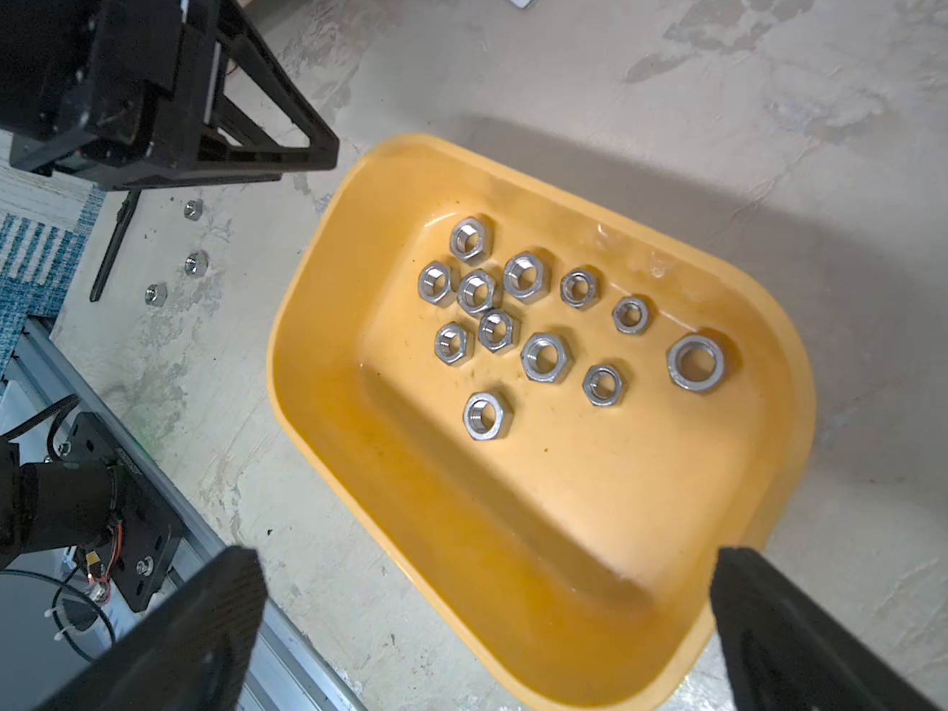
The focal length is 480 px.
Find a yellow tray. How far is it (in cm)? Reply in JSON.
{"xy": [559, 530], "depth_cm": 24.2}
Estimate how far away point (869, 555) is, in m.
0.185
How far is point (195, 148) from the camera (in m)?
0.167
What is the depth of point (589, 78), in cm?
28.7
